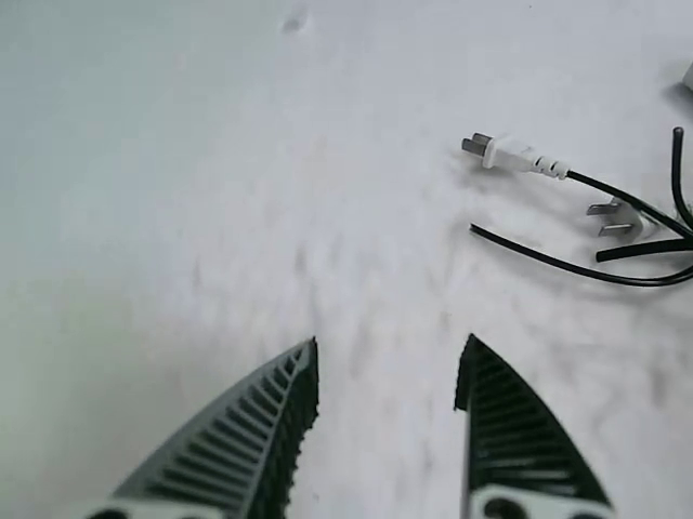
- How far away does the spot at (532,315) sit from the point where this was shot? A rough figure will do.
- 8 inches.
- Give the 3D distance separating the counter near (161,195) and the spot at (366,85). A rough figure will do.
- 5 inches.
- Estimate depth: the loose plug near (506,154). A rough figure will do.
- 9 inches.
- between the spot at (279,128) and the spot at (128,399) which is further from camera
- The spot at (279,128).
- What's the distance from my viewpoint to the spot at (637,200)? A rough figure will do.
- 9 inches.
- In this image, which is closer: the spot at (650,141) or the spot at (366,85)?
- The spot at (650,141).
